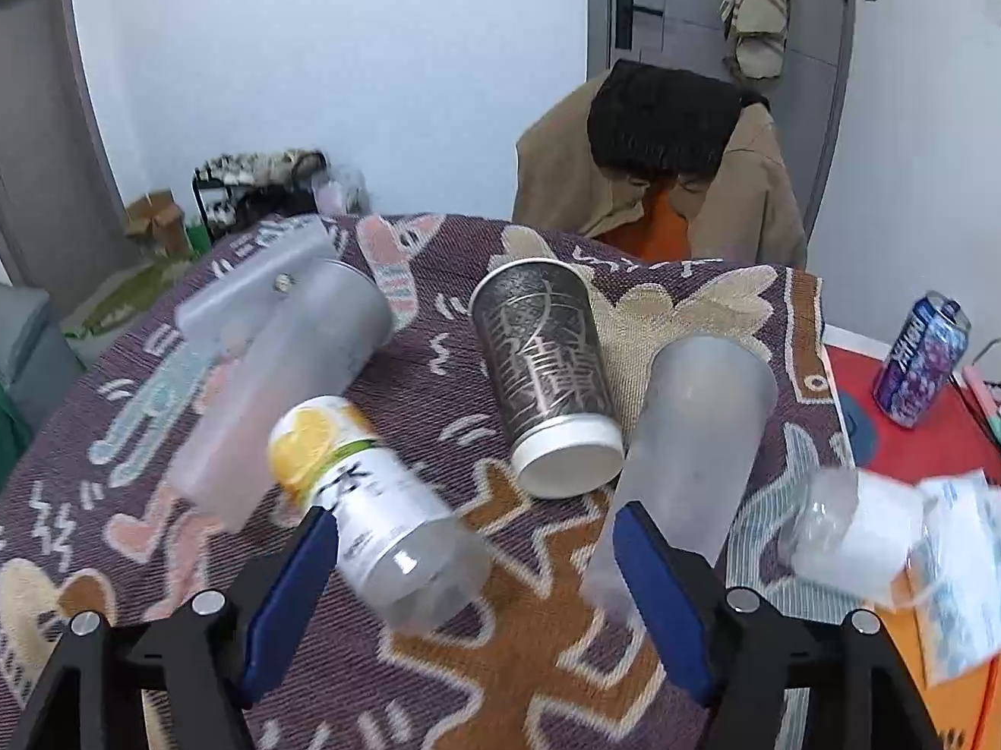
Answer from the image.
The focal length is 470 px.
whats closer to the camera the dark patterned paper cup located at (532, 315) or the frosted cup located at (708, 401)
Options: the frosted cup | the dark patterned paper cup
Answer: the frosted cup
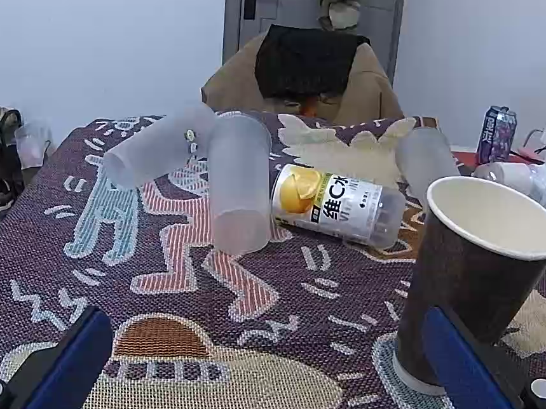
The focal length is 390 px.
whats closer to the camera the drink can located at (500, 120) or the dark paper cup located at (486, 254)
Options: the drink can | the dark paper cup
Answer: the dark paper cup
